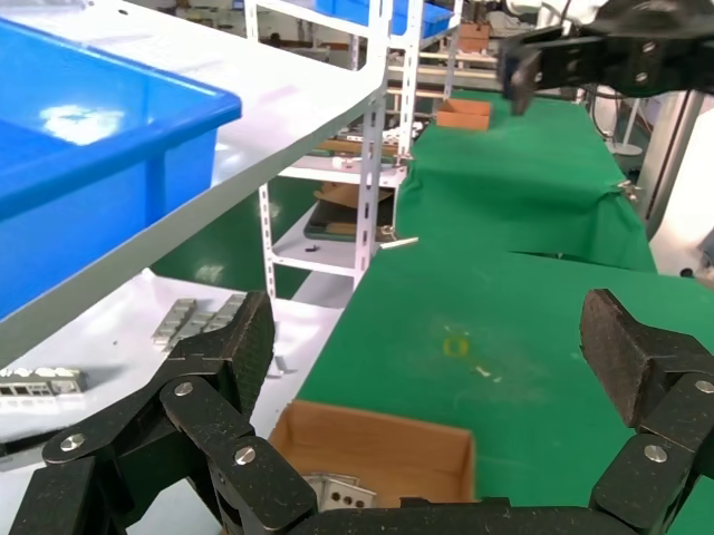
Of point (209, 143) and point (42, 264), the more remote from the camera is point (209, 143).
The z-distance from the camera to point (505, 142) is 161.4cm.
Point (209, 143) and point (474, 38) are 496.4cm apart.
